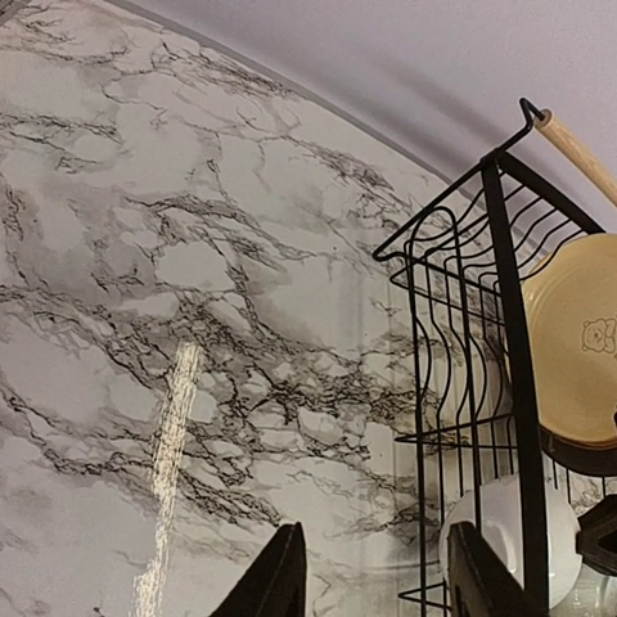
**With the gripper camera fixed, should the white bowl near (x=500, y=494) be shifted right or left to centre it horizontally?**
Left

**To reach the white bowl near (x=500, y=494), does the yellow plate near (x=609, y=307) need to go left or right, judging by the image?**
Left

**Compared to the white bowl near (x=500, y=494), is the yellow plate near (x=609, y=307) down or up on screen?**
Up

